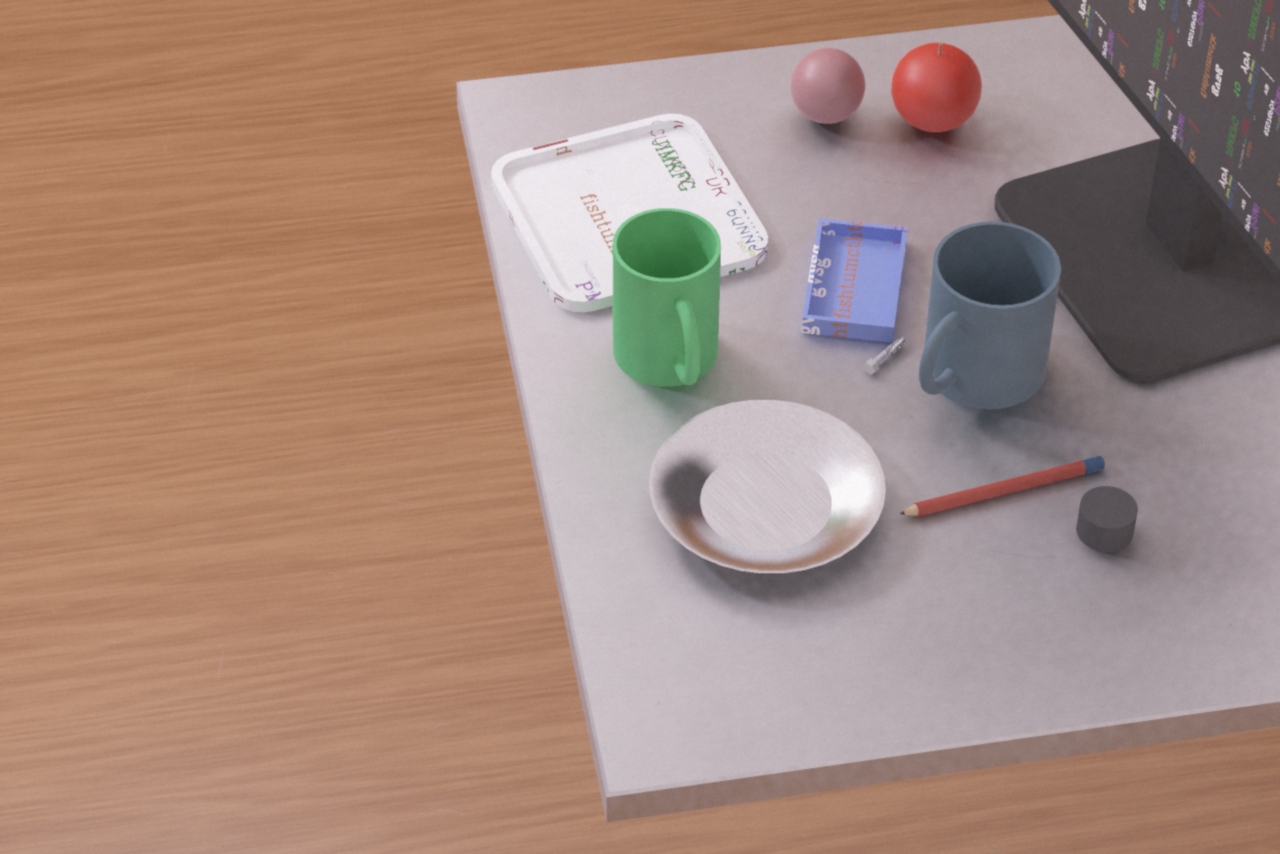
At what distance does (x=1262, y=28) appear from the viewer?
1898 millimetres

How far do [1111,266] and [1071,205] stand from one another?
69mm

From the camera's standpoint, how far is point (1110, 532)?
1.933m

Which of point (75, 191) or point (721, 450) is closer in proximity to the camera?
point (721, 450)

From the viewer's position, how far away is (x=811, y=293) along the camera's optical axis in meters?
2.103

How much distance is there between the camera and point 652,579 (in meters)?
1.930

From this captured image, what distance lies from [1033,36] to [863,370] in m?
0.401

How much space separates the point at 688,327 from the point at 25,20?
5.770 feet

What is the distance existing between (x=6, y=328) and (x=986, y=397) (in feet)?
4.733

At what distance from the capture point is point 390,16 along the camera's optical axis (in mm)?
3514

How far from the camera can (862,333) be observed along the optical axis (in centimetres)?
208.1

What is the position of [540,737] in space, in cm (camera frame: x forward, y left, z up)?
(276.7, 9.3, -29.0)

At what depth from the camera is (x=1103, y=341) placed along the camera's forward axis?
207.0cm

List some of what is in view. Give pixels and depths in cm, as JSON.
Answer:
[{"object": "tray", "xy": [610, 186], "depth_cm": 219.2}, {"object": "cap", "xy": [1106, 519], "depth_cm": 193.6}]

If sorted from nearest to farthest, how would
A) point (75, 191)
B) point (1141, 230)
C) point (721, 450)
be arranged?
point (721, 450)
point (1141, 230)
point (75, 191)

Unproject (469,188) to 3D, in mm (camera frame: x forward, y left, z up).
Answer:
(3301, 190, 266)

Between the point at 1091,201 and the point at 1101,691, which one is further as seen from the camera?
the point at 1091,201

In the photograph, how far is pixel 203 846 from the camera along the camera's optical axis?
268.0cm
